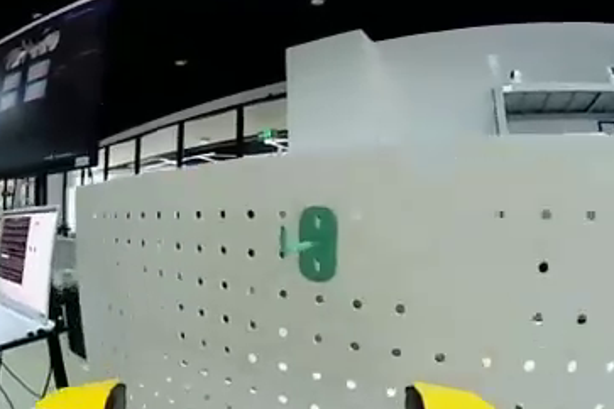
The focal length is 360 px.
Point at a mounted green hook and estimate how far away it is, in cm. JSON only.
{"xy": [317, 242], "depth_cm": 21.3}
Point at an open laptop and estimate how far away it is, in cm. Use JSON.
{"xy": [2, 288], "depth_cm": 72.9}
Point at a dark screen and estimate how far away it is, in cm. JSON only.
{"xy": [29, 88], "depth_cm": 58.2}
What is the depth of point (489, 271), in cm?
15.2
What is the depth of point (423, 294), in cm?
17.4
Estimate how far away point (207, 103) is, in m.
4.168
